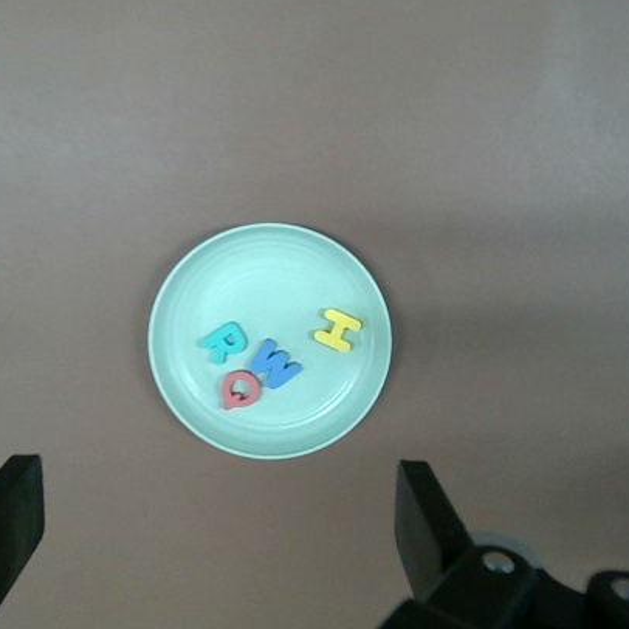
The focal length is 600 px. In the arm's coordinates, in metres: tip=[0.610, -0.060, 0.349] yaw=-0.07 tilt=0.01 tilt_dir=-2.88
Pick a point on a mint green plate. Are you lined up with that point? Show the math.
Mint green plate: at (270, 279)
Where the gripper would land: (252, 299)
Offset right in the picture ≈ 0.016 m
Offset up in the picture ≈ 0.017 m
Picture right, in the arm's axes = (cos(yaw), sin(yaw)) = (cos(-0.07), sin(-0.07)) = (0.998, -0.070)
Picture up, in the arm's axes = (-sin(yaw), cos(yaw)) = (0.070, 0.998)
Move = offset right · picture right + offset up · picture up = 0.016 · (0.998, -0.070) + 0.017 · (0.070, 0.998) = (0.017, 0.016) m
Goal = tip + move = (0.610, -0.060) + (0.017, 0.016) = (0.627, -0.044) m
Length of the move = √(0.017² + 0.016²) = 0.023 m
Lined up (within 0.02 m)? 0.023 ≥ 0.02, so no
